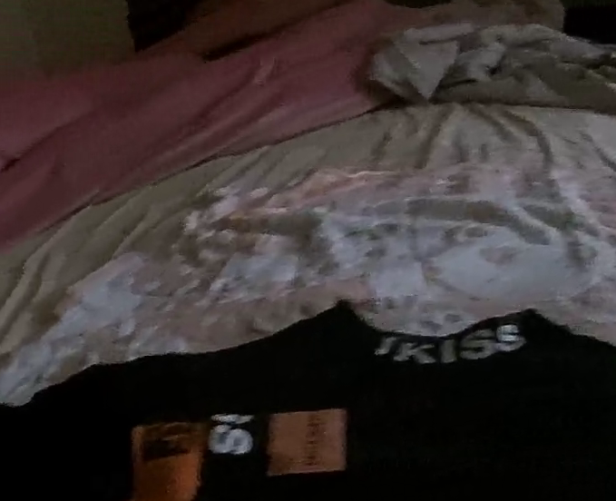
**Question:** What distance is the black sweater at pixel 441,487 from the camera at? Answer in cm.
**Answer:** Roughly 24.4 cm.

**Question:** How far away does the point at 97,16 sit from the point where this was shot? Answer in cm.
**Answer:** Roughly 234.5 cm.

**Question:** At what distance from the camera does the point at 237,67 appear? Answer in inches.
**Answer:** Roughly 39.6 in.

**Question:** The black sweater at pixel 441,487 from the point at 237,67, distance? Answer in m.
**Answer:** Roughly 0.910 m.

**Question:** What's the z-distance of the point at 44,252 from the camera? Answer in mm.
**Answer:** Roughly 706 mm.

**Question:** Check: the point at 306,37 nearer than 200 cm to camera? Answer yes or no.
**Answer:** Yes.

